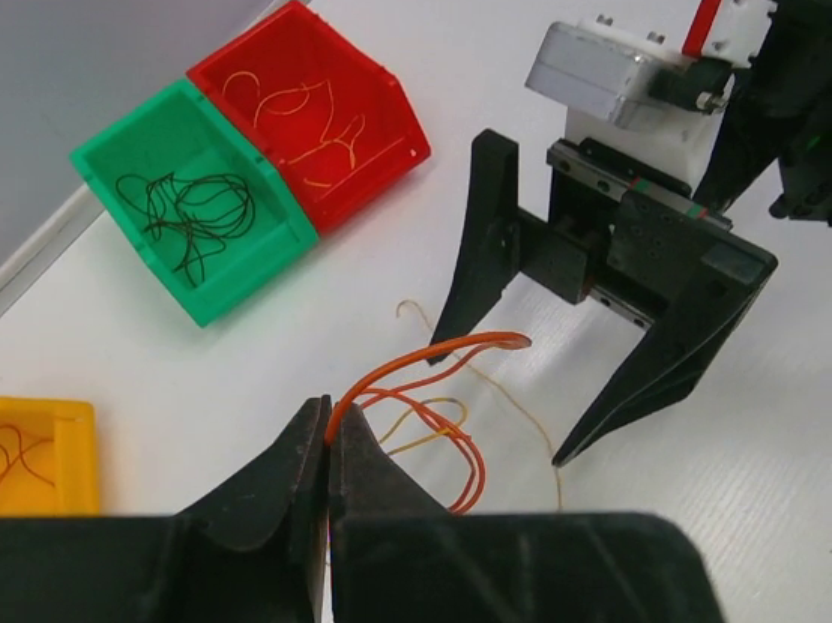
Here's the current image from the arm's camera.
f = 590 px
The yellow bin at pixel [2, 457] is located 42.3 cm from the end effector's fingertips.
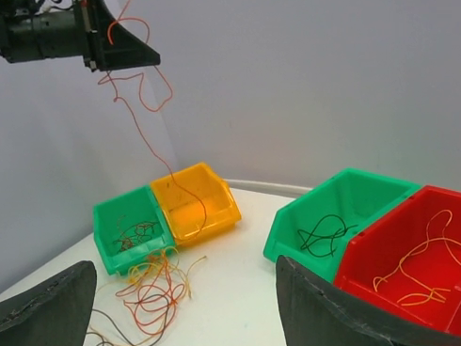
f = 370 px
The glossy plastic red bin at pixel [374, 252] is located 34.6 cm from the end effector's fingertips.
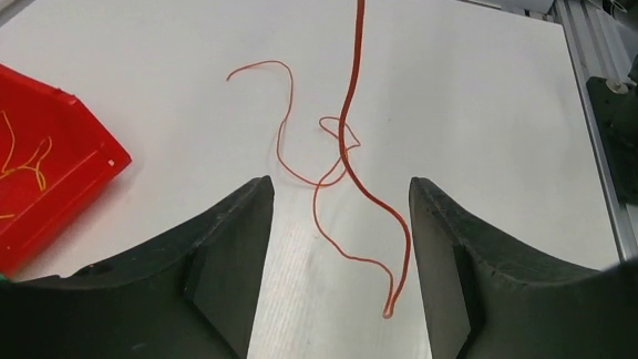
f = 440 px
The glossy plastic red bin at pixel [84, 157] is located 29.1 cm from the end effector's fingertips.
